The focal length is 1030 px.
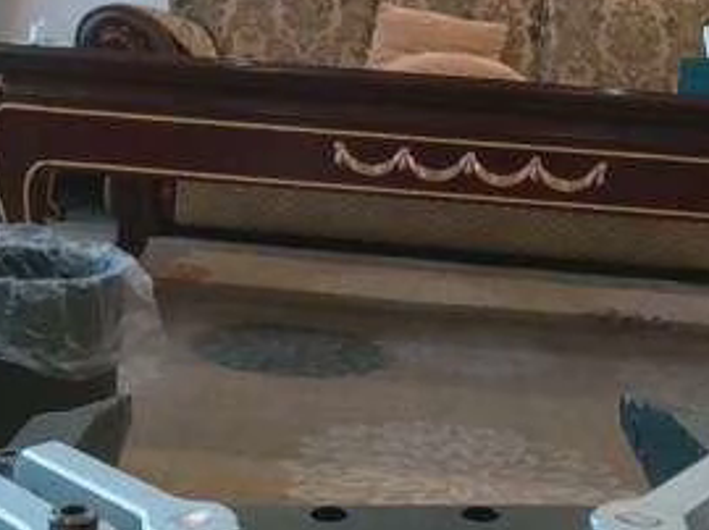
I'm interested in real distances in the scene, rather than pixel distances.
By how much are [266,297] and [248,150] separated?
2.055 feet

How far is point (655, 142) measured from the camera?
171.2 centimetres

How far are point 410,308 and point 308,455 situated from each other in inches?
39.07

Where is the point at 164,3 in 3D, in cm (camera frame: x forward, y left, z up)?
(379.7, 71.9, 98.5)

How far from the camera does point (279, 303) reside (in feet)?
7.512

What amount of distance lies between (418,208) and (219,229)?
0.598 meters

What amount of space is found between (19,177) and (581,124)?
0.965 m

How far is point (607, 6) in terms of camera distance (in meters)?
3.441

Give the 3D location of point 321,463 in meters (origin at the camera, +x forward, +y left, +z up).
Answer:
(1.349, 0.043, -0.253)

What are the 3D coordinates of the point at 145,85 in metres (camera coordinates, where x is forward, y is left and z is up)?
(1.723, 0.355, 0.306)

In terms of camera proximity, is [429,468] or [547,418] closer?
[429,468]

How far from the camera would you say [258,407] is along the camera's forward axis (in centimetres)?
154.7

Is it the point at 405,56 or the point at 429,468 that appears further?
the point at 405,56

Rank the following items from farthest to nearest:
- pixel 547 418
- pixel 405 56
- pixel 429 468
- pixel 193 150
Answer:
1. pixel 405 56
2. pixel 193 150
3. pixel 547 418
4. pixel 429 468

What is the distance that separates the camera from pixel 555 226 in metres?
2.878

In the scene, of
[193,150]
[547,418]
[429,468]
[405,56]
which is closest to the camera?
[429,468]

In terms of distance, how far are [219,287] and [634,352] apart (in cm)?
93.4

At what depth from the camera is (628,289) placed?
2.796 meters

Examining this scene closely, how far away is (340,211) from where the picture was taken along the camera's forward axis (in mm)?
2865

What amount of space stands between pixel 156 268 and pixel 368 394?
1.017 metres

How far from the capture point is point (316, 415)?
1542 mm

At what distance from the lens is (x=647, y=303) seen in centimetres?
260.5
